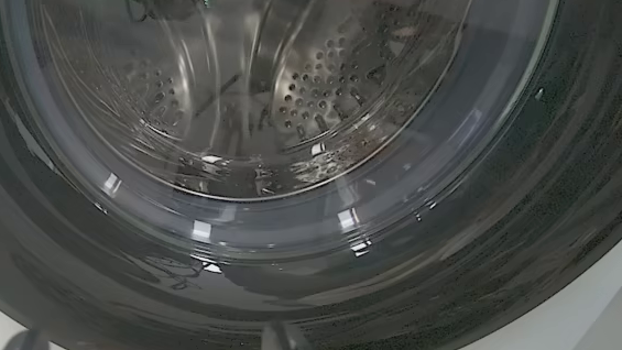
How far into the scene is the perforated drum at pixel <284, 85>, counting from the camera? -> 34 centimetres
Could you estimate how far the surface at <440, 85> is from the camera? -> 35 centimetres
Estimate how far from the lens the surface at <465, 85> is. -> 34 centimetres
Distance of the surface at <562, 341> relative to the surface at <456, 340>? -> 11 centimetres
